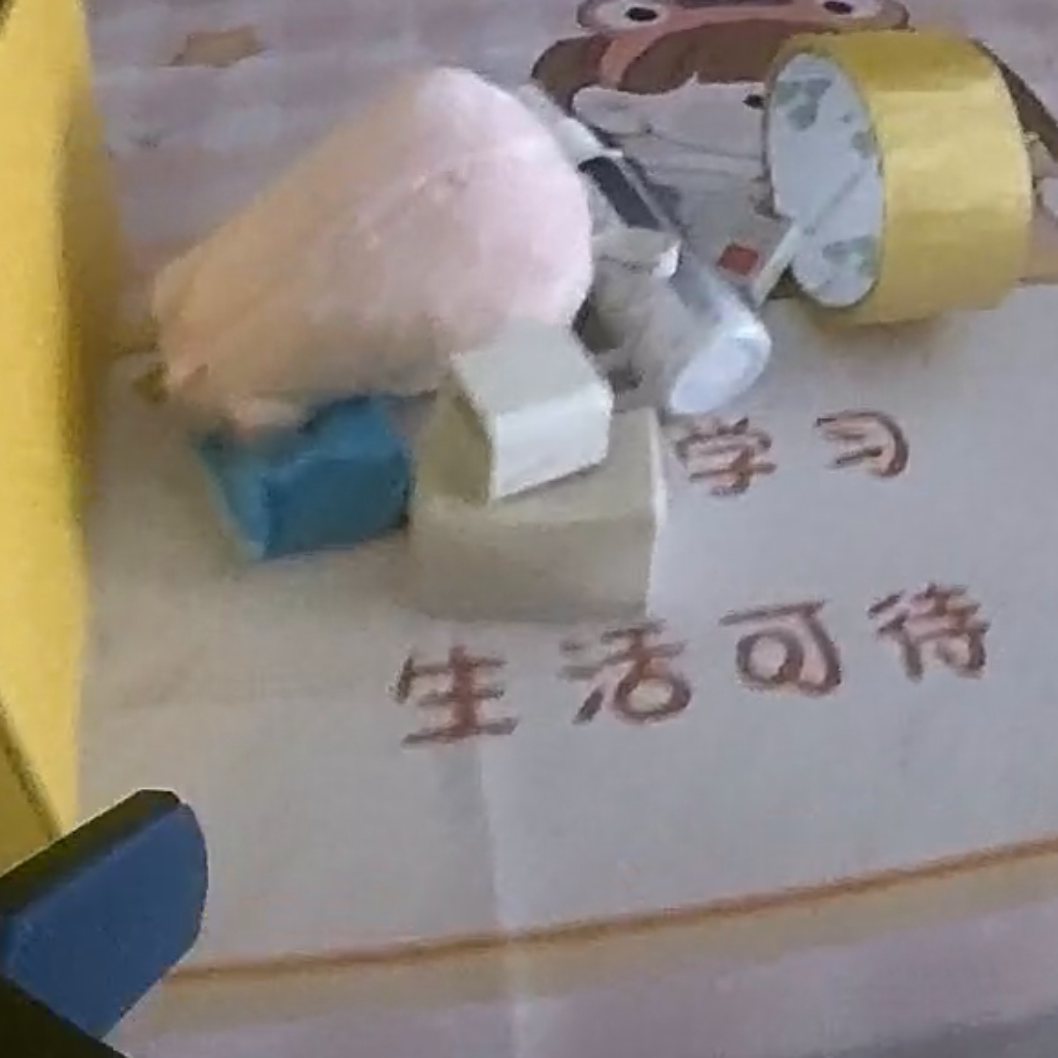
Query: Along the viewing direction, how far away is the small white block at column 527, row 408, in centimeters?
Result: 28 cm
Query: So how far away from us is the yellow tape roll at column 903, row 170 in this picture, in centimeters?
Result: 33 cm
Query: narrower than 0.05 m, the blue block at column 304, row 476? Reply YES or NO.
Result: YES
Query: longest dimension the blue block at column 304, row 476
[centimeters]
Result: 5 cm
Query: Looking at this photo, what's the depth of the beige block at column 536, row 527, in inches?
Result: 11 in
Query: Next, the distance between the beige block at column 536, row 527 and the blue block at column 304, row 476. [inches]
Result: 2 in
